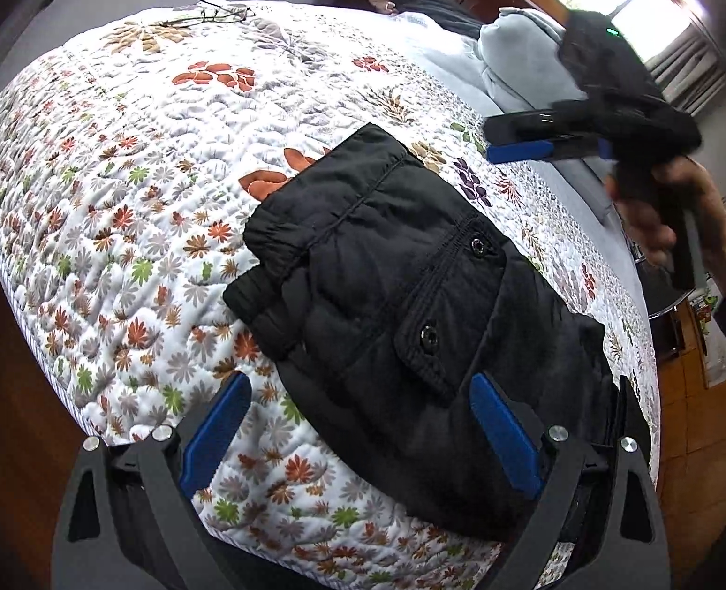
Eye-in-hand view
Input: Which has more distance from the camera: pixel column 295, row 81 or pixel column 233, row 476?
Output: pixel column 295, row 81
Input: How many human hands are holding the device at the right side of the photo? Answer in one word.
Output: One
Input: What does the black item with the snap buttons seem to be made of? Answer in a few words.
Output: Fabric
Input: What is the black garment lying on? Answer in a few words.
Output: A floral quilted cover
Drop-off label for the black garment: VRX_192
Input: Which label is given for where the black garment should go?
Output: The black garment should go to VRX_192.
